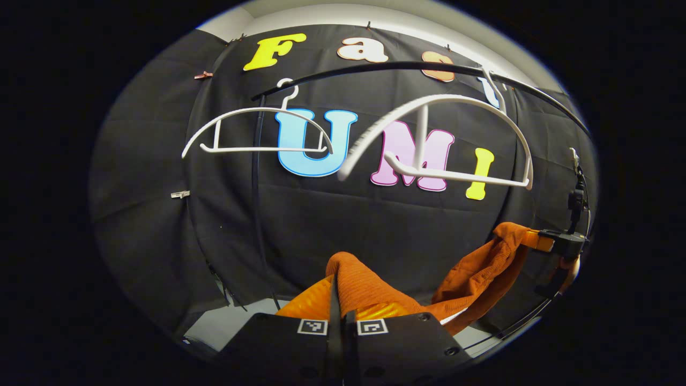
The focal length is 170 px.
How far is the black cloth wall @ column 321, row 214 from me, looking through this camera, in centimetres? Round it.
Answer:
67
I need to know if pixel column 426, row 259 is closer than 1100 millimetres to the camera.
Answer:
Yes.
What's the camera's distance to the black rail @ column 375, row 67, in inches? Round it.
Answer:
8
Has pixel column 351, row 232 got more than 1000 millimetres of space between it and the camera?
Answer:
No.
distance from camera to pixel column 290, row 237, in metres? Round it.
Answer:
0.71
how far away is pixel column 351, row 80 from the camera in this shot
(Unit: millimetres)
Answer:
562
